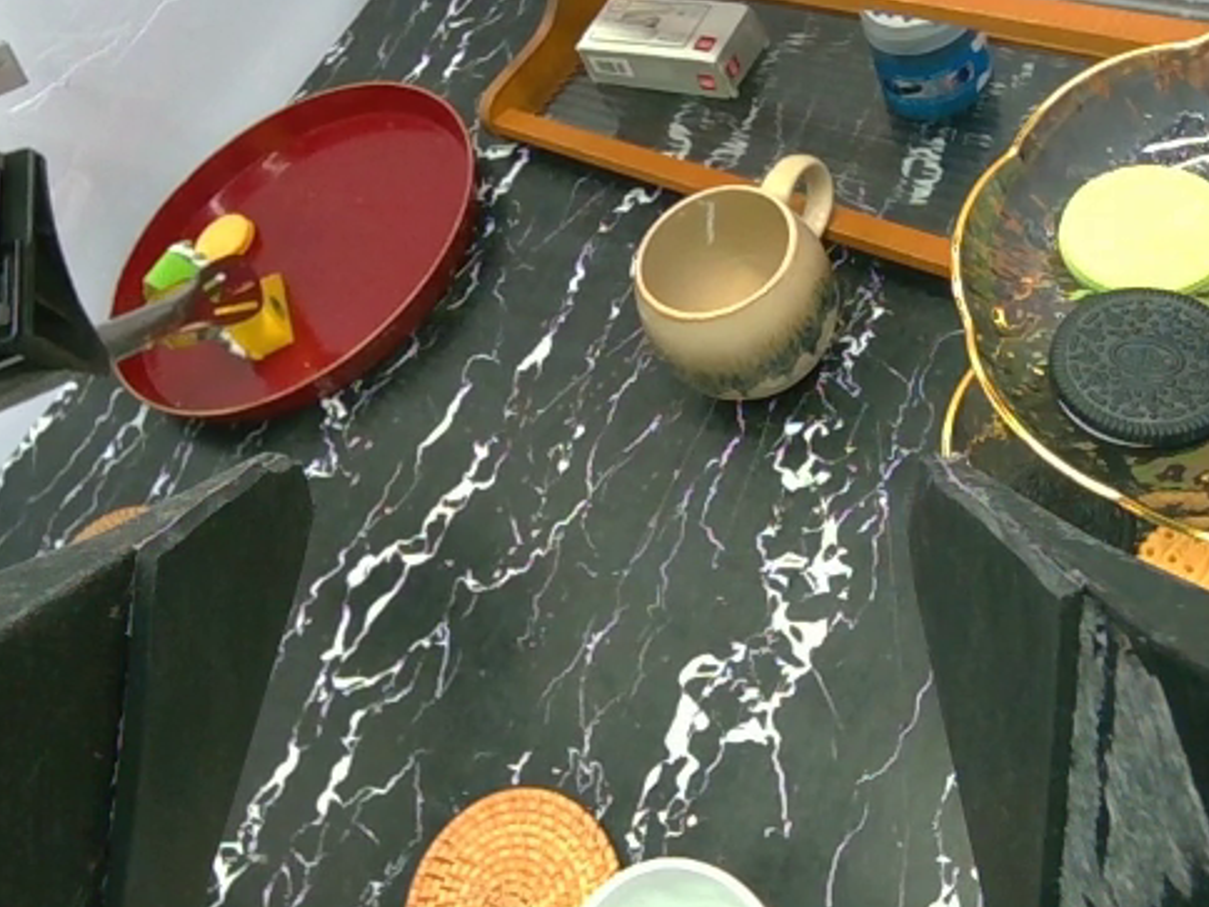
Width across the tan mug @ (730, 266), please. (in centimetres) 9.8 cm
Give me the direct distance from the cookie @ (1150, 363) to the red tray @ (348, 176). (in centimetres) 68.0 cm
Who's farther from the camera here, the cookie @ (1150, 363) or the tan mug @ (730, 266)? The tan mug
